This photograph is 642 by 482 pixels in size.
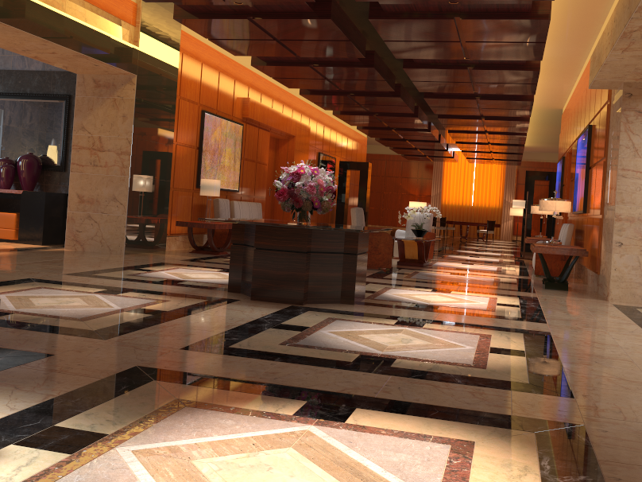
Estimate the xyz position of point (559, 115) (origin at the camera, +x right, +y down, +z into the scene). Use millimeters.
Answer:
(7196, -3770, 20899)

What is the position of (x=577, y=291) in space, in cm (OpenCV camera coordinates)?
(357, 70, 978)

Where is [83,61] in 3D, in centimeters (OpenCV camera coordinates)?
(-333, -252, 985)

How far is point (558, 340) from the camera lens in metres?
5.60

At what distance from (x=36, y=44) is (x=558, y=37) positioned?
8.48 meters

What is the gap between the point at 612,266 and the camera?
8.70 metres

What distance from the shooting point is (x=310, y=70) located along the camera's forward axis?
12.1 meters

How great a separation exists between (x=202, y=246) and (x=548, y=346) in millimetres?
7919

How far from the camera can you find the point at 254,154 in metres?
15.9

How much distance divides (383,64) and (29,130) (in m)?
6.32

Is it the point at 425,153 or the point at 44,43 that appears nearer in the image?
the point at 44,43

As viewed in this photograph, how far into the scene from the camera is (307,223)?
7.16 m

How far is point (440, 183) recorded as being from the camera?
33.4 meters

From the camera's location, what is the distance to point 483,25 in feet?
27.7

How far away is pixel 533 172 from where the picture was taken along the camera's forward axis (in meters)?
21.4

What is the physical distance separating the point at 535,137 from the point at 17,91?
775 inches

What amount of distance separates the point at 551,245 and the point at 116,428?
841 centimetres

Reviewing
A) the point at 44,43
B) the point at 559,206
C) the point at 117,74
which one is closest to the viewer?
the point at 44,43

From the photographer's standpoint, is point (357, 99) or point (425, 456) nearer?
point (425, 456)

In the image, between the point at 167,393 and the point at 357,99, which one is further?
the point at 357,99

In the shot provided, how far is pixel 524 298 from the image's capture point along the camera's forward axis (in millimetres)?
8418

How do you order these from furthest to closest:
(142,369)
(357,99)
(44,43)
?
(357,99), (44,43), (142,369)

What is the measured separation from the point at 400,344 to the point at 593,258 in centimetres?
627
